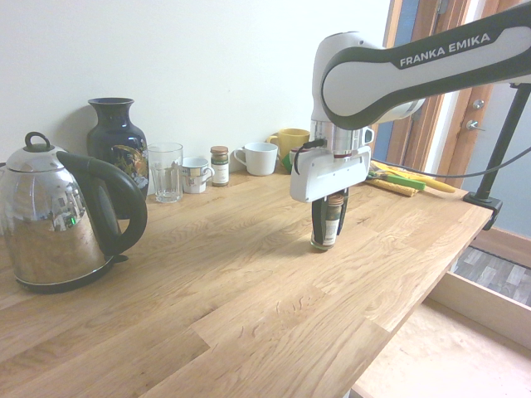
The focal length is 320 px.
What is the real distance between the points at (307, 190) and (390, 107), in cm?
18.6
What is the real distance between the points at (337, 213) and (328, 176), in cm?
10.7
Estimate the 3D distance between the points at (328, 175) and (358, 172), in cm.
9.6
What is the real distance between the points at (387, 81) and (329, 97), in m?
0.070
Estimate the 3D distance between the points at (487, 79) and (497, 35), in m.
0.038
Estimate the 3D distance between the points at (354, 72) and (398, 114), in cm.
10.6
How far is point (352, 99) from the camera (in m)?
0.388
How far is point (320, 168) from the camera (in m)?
0.534
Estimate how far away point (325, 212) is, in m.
0.585
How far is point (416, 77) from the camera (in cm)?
34.8
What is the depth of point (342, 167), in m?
0.574
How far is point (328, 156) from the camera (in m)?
0.535
